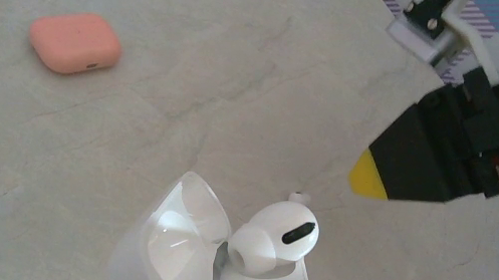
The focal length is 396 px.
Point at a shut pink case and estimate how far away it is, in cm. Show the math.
Pixel: (74, 41)
Edges: (33, 47), (119, 39)
Size in pixels = √((119 - 33)² + (47 - 39)²) = 86 px
Physical size ≈ 6.1 cm
Depth = focal length · physical size / size in pixels = 396 · 6.1 / 86 = 28.1 cm
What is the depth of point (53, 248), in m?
0.233
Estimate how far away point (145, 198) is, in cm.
27.6
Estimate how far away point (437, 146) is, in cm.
22.3
